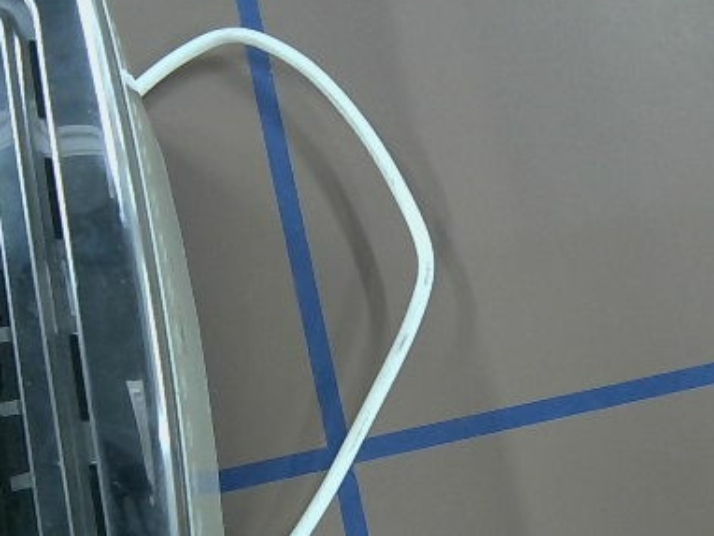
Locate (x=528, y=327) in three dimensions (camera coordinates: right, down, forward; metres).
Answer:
(0.082, 0.029, 0.412)

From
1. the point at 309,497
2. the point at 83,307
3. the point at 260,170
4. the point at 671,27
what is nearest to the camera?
the point at 83,307

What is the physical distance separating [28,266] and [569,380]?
27.1cm

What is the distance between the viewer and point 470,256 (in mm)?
416

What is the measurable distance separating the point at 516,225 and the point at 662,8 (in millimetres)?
143

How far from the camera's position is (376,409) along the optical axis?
382 mm

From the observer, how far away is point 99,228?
0.219 m

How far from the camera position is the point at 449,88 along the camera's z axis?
433 mm

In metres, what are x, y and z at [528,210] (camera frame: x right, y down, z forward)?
(0.084, -0.028, 0.424)

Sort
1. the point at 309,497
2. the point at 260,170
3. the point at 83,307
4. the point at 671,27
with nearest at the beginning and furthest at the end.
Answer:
the point at 83,307, the point at 309,497, the point at 260,170, the point at 671,27

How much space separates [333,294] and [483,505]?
0.119 meters

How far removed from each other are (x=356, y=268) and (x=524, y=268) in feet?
0.267

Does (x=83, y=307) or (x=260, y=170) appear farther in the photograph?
(x=260, y=170)

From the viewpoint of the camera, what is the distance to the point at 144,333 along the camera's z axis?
0.216 m

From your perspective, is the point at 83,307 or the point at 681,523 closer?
the point at 83,307

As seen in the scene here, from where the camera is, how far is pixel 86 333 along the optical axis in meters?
0.212

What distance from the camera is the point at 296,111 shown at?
42.3cm

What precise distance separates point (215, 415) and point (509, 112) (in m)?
0.205

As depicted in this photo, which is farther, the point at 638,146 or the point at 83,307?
the point at 638,146

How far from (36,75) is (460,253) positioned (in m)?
0.235

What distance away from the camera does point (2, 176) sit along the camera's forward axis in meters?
0.219

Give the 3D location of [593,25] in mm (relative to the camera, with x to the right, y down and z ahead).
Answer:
(121, -124, 447)

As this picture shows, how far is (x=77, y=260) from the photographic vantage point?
0.708ft
